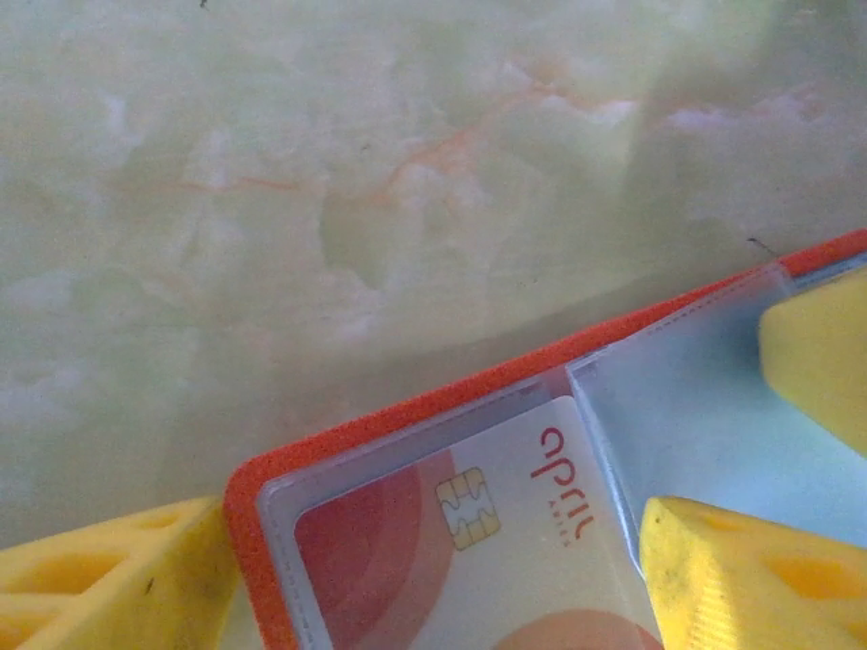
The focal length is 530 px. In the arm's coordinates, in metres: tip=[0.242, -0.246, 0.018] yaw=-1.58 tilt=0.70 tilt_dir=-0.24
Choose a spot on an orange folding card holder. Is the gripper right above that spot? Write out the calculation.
Orange folding card holder: at (371, 427)
Where the gripper would land: (439, 490)
Gap right in the picture ≈ -0.012 m
Gap up in the picture ≈ 0.011 m
Picture right, in the arm's axes = (cos(yaw), sin(yaw)) = (cos(-1.58), sin(-1.58)) = (-0.009, -1.000)
Picture up, in the arm's axes = (-sin(yaw), cos(yaw)) = (1.000, -0.009)
Move = gap right × picture right + gap up × picture up = -0.012 × (-0.009, -1.000) + 0.011 × (1.000, -0.009) = (0.011, 0.012) m
Target = tip + move = (0.242, -0.246) + (0.011, 0.012) = (0.253, -0.234) m
Length of the move = √(0.011² + 0.012²) = 0.016 m
Lined up (within 0.02 m)? 0.016 < 0.02, so yes
